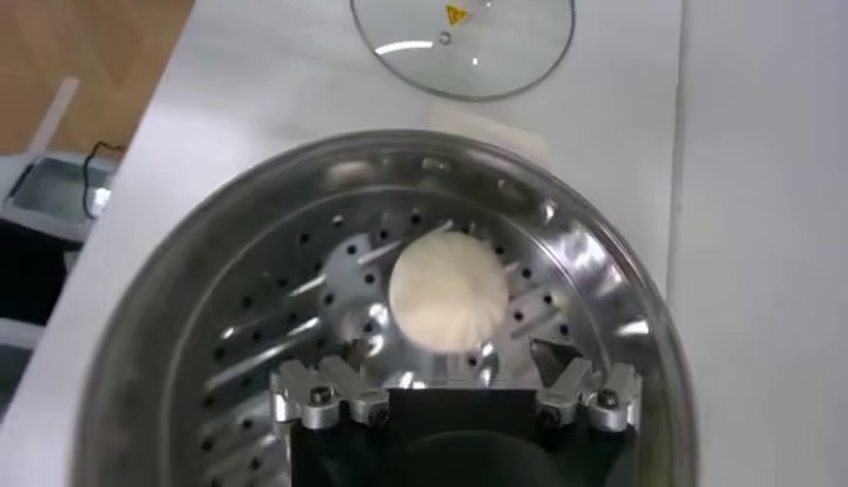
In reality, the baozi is 74 mm wide.
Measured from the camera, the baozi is 250 mm away.
